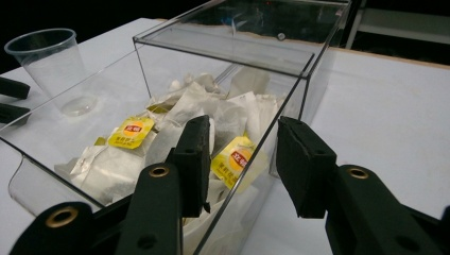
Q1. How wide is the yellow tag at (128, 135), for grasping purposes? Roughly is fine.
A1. 3 cm

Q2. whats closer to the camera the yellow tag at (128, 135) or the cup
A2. the yellow tag

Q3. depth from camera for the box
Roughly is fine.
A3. 16 cm

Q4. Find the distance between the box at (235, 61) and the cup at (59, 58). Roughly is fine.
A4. 22 cm

